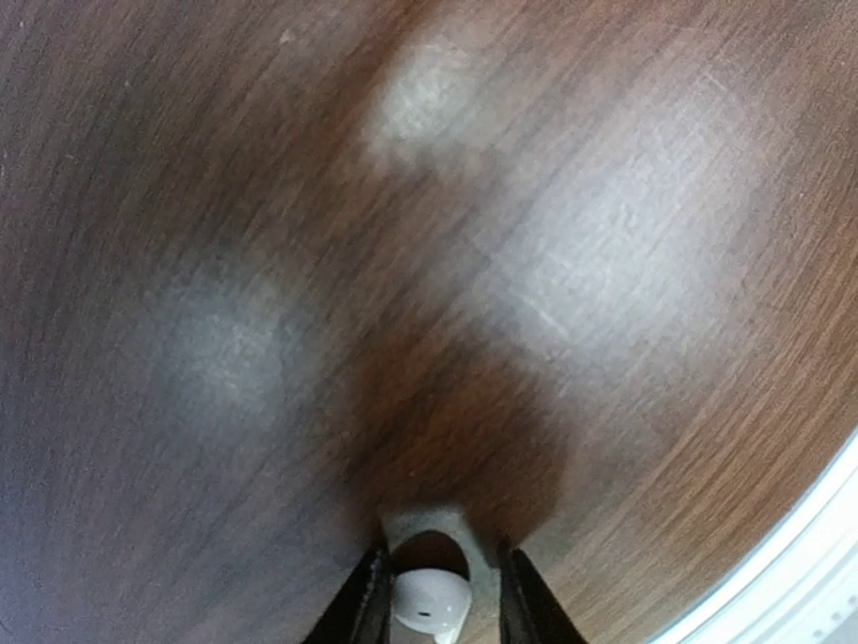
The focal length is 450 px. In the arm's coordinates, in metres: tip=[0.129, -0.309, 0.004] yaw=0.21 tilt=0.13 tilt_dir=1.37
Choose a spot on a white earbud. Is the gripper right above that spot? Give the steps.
White earbud: at (431, 597)
Going straight down, the gripper lands at: (445, 569)
Error right in the picture ≈ -0.003 m
Error up in the picture ≈ -0.001 m
Picture right, in the arm's axes = (cos(yaw), sin(yaw)) = (cos(0.21), sin(0.21)) = (0.978, 0.208)
Picture up, in the arm's axes = (-sin(yaw), cos(yaw)) = (-0.208, 0.978)
Move = error right × picture right + error up × picture up = -0.003 × (0.978, 0.208) + (-0.001) × (-0.208, 0.978) = (-0.003, -0.002) m
Target = tip + move = (0.129, -0.309) + (-0.003, -0.002) = (0.126, -0.311) m
Distance to move = √((-0.003)² + (-0.002)²) = 0.004 m
Lined up (within 0.02 m)? 0.004 < 0.02, so yes
